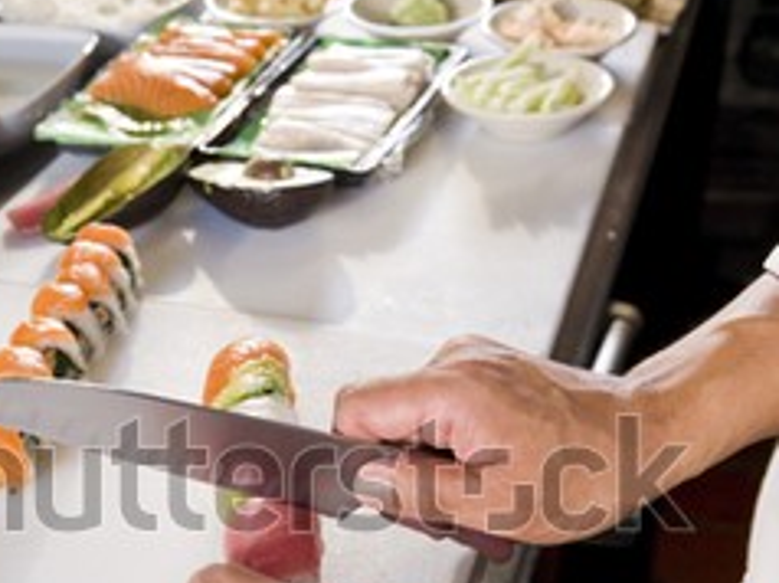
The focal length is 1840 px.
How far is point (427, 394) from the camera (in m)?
1.00
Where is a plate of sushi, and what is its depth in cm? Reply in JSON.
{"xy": [175, 86], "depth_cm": 134.0}
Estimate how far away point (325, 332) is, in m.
1.19
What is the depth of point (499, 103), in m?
1.34
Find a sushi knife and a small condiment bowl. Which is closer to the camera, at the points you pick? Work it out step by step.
Sushi knife: pixel (184, 440), depth ≈ 100.6 cm
Small condiment bowl: pixel (518, 119), depth ≈ 131.9 cm
Compare the depths: 100.6 < 131.9
Closer to the camera: sushi knife
